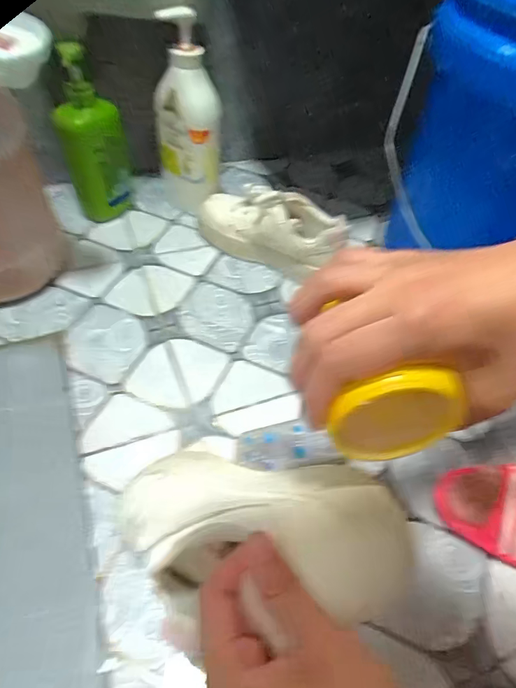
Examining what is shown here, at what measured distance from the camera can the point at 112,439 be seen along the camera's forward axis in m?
0.457

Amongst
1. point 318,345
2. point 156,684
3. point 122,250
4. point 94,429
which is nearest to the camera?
point 318,345

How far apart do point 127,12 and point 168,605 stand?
651 mm

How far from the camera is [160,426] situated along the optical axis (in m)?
0.472

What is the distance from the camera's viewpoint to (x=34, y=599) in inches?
14.02

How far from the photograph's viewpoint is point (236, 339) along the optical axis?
22.11 inches

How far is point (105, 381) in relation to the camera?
1.650 feet

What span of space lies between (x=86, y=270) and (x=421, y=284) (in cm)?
56.1

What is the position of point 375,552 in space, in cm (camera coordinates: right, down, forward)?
(5.9, 10.5, 21.1)

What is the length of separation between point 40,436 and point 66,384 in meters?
0.069

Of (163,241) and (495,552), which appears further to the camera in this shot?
(163,241)

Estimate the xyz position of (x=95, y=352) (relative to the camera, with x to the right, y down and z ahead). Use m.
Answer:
(-0.204, 0.010, 0.529)

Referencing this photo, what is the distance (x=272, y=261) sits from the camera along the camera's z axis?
2.112ft

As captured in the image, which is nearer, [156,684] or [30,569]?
[156,684]

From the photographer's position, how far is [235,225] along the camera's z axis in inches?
24.95

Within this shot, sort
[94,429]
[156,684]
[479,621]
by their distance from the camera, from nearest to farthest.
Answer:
[156,684] < [479,621] < [94,429]

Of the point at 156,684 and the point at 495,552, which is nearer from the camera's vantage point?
the point at 156,684

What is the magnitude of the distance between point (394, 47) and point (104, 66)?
1.390 ft

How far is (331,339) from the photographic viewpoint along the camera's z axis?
18.2cm

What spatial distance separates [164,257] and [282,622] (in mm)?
560

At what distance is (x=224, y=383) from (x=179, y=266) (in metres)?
0.227

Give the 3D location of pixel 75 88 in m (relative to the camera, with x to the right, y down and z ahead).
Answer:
(-0.249, -0.349, 0.574)

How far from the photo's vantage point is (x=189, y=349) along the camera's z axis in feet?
1.783
